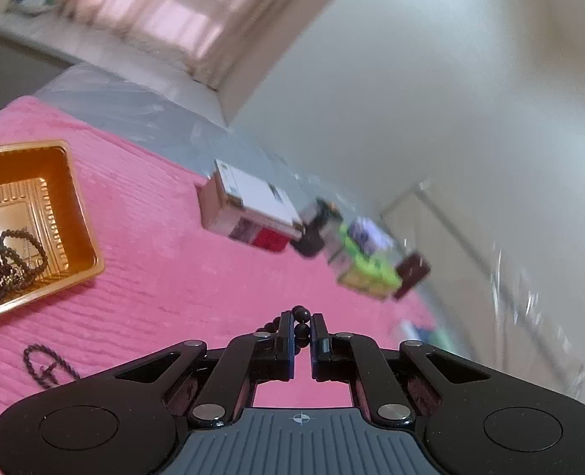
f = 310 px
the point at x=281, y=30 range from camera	1.38 metres.
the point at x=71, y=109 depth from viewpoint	0.65 metres.
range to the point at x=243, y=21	1.59 metres.
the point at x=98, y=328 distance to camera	0.35 metres.
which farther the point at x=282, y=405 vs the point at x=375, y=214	The point at x=375, y=214.
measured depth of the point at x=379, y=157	1.74 metres.
